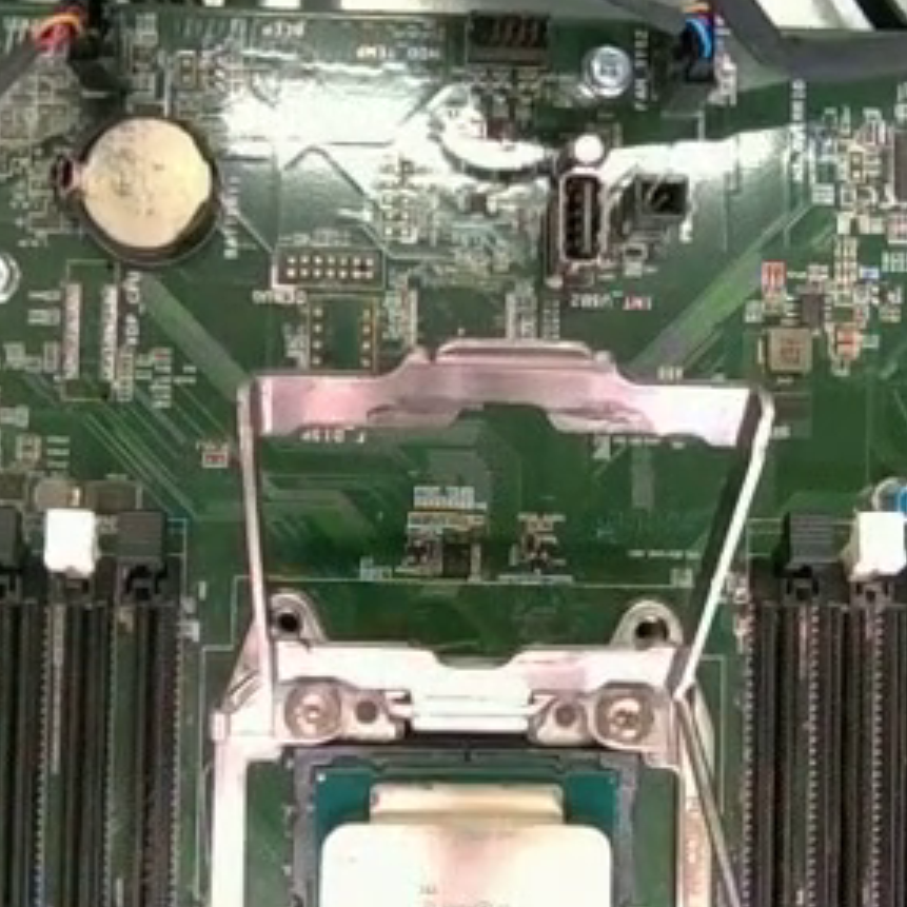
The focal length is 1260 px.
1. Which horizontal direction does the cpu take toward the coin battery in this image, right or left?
Left
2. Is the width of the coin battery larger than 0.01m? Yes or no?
Yes
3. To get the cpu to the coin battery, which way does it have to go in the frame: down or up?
Up
